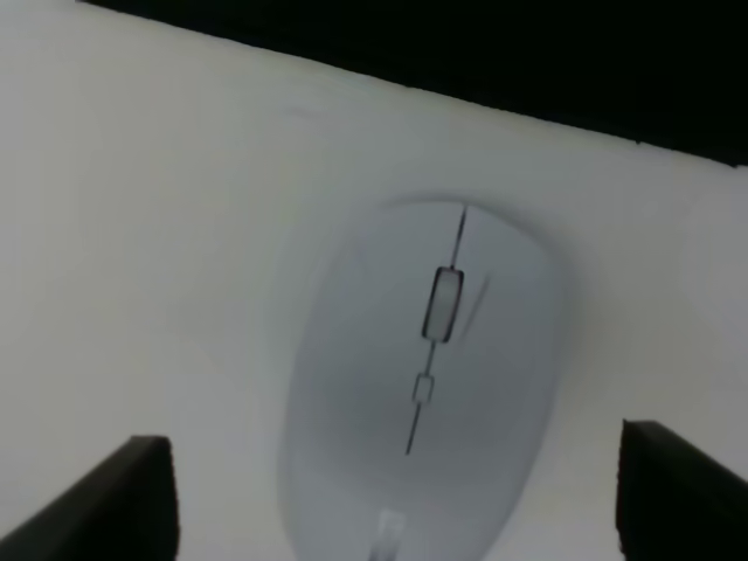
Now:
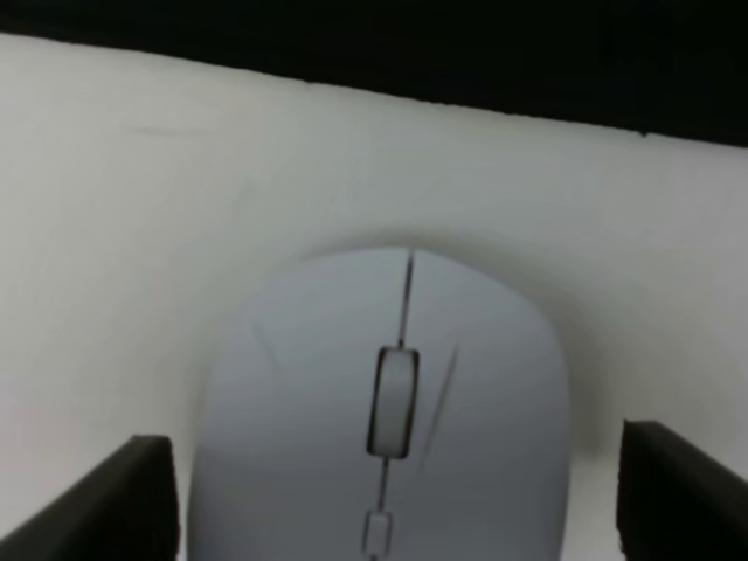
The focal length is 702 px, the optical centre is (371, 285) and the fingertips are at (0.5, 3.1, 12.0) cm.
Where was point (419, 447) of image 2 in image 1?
[457, 337]
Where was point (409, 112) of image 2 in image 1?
[474, 113]
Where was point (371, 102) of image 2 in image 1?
[449, 104]
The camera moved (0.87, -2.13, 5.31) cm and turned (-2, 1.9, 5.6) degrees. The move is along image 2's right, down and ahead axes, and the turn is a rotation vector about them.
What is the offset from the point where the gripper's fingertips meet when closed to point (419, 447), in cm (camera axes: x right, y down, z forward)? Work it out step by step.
Match in image 1: (457, 337)
Lens distortion: small
With the camera's turn undone = (457, 337) rotated by (2, -1.9, -5.6) degrees = (437, 305)
Shift in y = 305 - 447 = -142 px
Pixels from centre = 305 - 285 = 20 px
Depth = (focal length × move down - pixels from centre × move ahead) / shift = (702 × (-2.13) - 20 × 5.31) / (-142) = (-1495.26 - 106.2) / (-142) = -1601.46 / (-142) = 11.3 cm
Right of the camera = (x - centre x) × depth / focal length = (419 - 371) × 11.3 / 702 = 0.8 cm
Down from the camera = (y - centre y) × depth / focal length = (447 - 285) × 11.3 / 702 = 2.6 cm
Offset = (right, down, depth) - fingertips = (0.8, 2.6, 11.3) - (0.5, 3.1, 12.0) = (0.3, -0.5, -0.7) cm
Between the fingers? yes
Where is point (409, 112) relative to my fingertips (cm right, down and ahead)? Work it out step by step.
Match in image 1: (474, 113)
Lens distortion: small
With the camera's turn undone = (474, 113) rotated by (2, -1.9, -5.6) degrees = (433, 79)
Shift in y = 79 - 112 = -33 px
Pixels from centre = 79 - 285 = -206 px
Depth = (focal length × move down - pixels from centre × move ahead) / shift = (702 × (-2.13) - (-206) × 5.31) / (-33) = (-1495.26 - (-1093.86)) / (-33) = -401.4 / (-33) = 12.2 cm
Right of the camera = (x - centre x) × depth / focal length = (409 - 371) × 12.2 / 702 = 0.7 cm
Down from the camera = (y - centre y) × depth / focal length = (112 - 285) × 12.2 / 702 = -3.0 cm
Offset = (right, down, depth) - fingertips = (0.7, -3.0, 12.2) - (0.5, 3.1, 12.0) = (0.2, -6.1, 0.2) cm
Between the fingers? no
